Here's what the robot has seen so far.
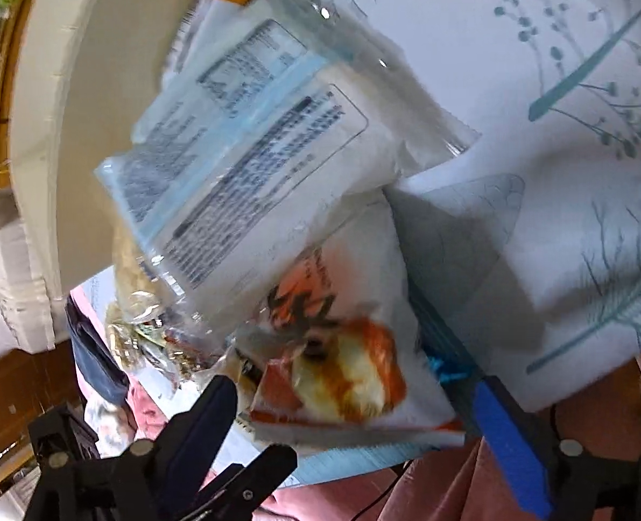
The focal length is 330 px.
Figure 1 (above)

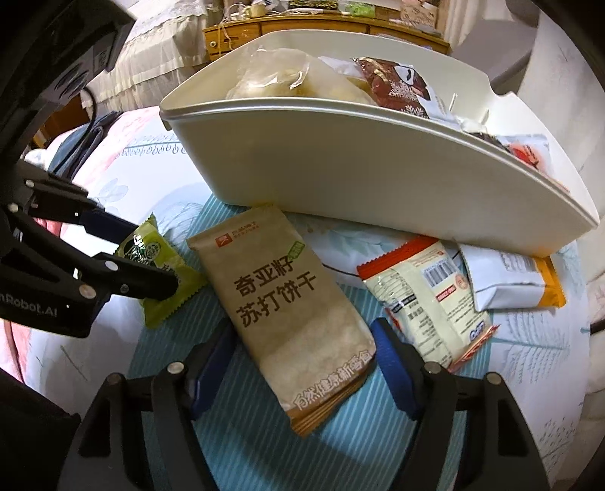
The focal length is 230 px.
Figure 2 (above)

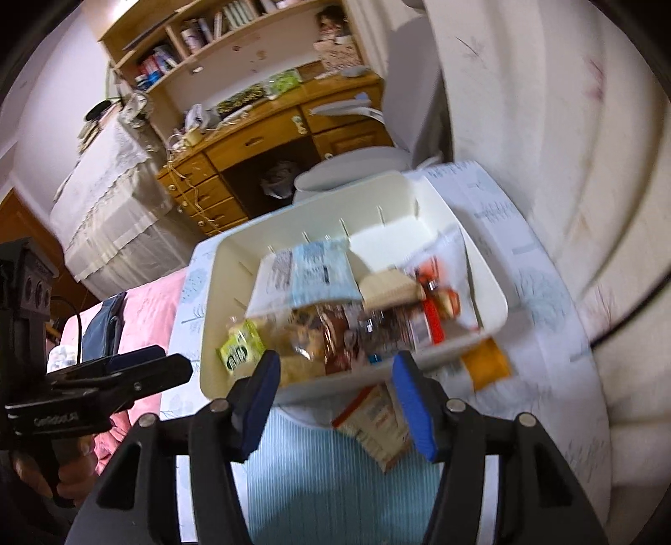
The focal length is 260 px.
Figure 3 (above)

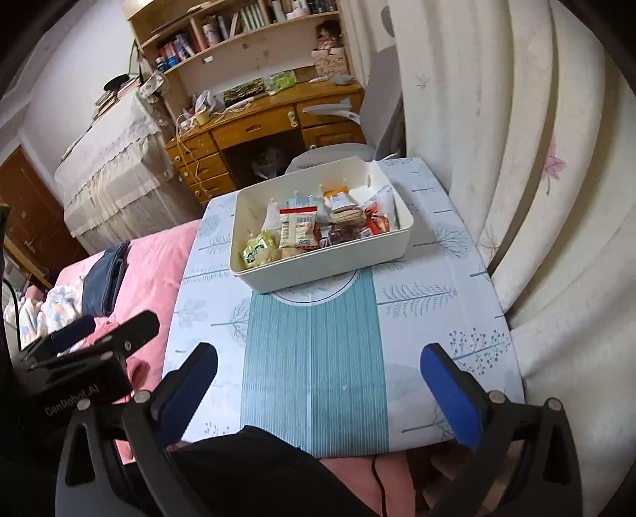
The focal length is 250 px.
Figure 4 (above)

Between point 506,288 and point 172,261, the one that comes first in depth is point 506,288.
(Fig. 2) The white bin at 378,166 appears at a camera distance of 0.098 m.
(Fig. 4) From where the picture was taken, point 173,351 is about 0.426 m away.
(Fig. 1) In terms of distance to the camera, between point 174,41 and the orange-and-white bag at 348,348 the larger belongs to point 174,41.
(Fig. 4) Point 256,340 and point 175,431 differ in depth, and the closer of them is point 175,431.
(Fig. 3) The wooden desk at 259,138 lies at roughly 0.956 m from the camera.
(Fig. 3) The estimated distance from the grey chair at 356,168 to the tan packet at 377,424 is 0.452 m.
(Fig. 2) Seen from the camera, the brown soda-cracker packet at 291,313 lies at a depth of 0.116 m.
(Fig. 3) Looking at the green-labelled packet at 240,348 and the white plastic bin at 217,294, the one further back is the white plastic bin.
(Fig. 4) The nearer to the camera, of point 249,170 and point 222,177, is point 222,177.
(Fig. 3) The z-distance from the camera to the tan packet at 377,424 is 0.237 m.
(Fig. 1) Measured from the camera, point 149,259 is 0.155 m away.
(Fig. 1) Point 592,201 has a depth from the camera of 0.099 m.
